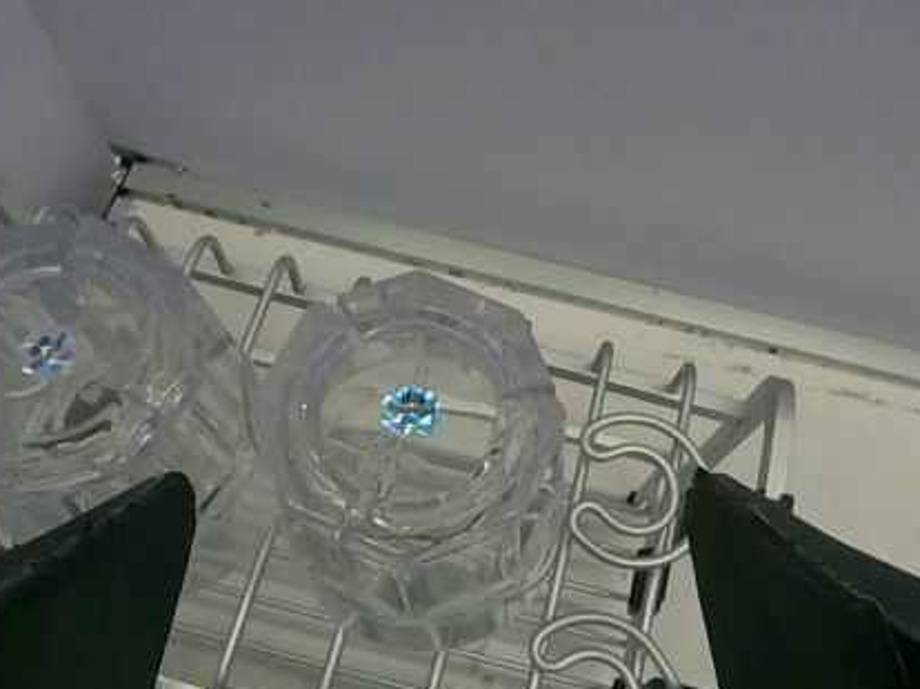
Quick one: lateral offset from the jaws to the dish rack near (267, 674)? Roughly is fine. 4 inches to the left, more or less.
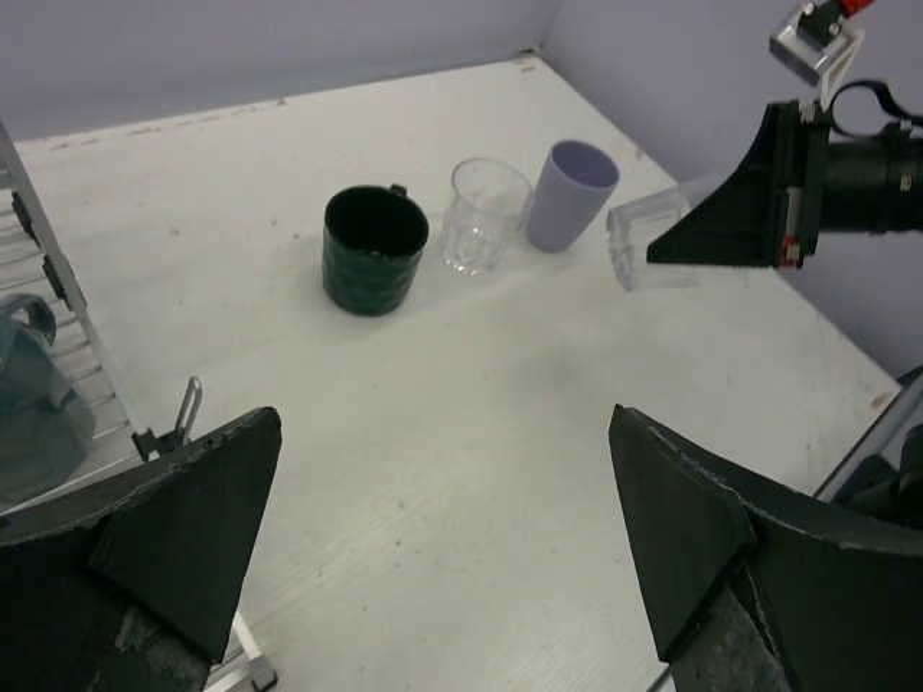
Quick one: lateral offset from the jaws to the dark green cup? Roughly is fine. 3 inches to the left, more or less.
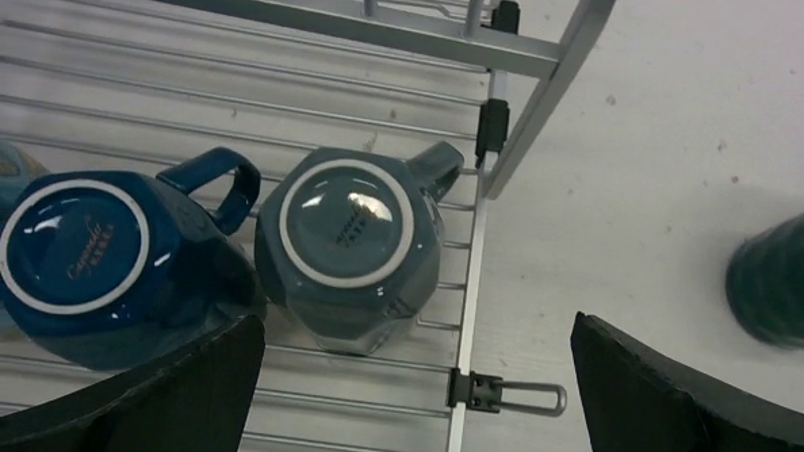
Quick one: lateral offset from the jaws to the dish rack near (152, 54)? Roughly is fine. 7 inches to the left, more or less.
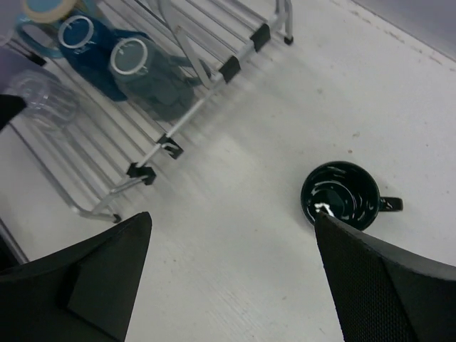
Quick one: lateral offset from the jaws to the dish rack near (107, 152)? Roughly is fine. 9 inches to the left, more or less.
